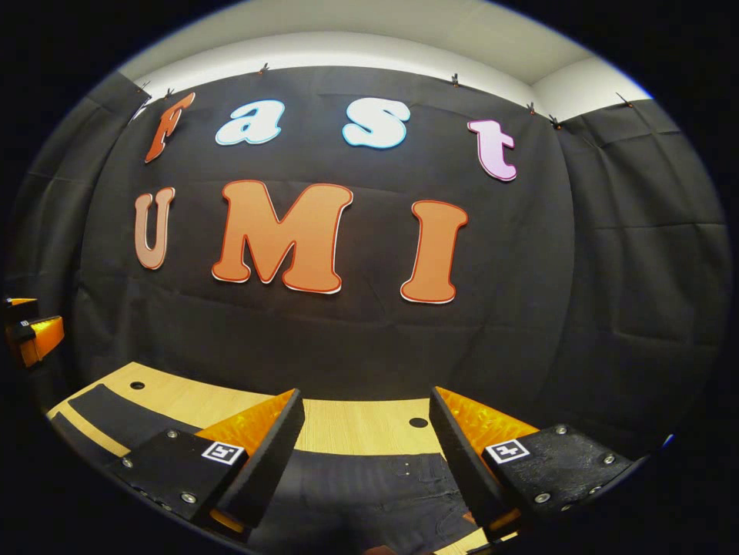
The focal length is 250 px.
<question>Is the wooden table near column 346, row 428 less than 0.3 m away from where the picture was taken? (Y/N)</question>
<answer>N.</answer>
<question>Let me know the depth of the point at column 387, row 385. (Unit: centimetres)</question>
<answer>65.7 cm.</answer>
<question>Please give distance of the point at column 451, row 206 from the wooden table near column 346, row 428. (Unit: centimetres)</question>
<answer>71.3 cm.</answer>
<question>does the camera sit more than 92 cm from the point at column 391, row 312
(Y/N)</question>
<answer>N.</answer>
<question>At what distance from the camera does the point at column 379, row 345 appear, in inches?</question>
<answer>25.0 in.</answer>
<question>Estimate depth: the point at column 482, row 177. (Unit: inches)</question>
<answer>25.5 in.</answer>
